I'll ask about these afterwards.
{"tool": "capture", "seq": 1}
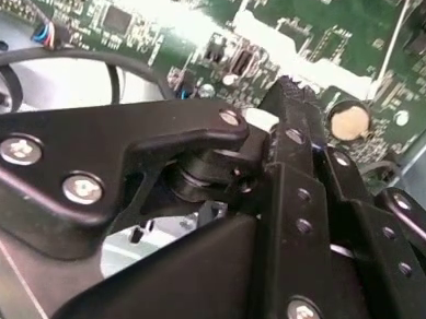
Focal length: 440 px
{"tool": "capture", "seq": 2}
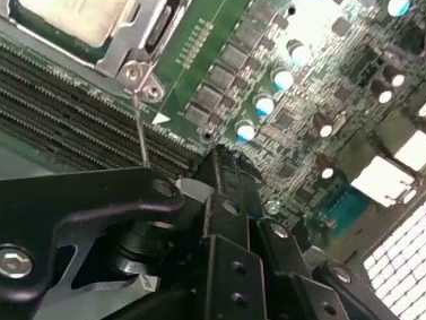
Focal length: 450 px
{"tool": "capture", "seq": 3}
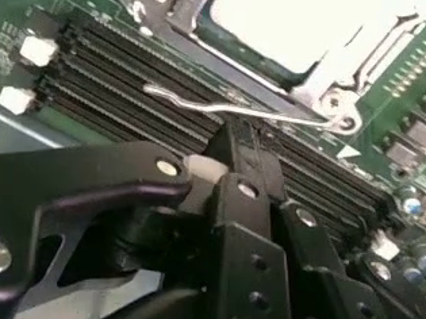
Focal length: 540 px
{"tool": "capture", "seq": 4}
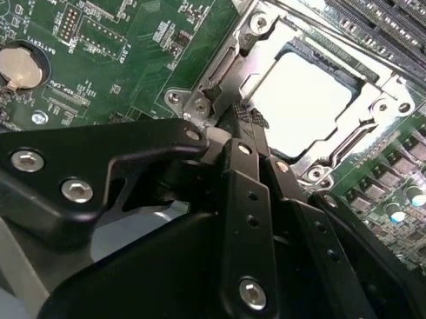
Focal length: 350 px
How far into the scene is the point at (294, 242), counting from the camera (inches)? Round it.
roughly 4 inches
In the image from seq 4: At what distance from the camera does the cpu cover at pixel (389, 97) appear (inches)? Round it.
roughly 6 inches
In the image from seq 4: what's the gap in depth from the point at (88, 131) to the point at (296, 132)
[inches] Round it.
roughly 3 inches
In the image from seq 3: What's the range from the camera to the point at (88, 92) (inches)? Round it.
roughly 8 inches
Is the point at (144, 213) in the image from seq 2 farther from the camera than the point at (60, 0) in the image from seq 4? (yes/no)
no
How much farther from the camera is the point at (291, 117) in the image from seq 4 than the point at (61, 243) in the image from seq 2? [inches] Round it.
3 inches
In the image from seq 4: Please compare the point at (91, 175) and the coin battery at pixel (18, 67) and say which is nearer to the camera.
the point at (91, 175)
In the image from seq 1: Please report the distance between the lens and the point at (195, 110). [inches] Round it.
roughly 4 inches
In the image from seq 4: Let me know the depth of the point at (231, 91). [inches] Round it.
roughly 6 inches
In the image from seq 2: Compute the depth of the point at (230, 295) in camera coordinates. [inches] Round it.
roughly 3 inches
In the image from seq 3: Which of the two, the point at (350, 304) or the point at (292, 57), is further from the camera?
the point at (292, 57)
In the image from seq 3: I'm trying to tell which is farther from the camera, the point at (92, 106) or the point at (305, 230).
the point at (92, 106)
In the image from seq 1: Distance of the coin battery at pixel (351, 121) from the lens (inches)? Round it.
roughly 8 inches
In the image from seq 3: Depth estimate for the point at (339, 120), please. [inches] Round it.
roughly 8 inches
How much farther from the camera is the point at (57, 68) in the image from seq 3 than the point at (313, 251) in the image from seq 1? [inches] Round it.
4 inches
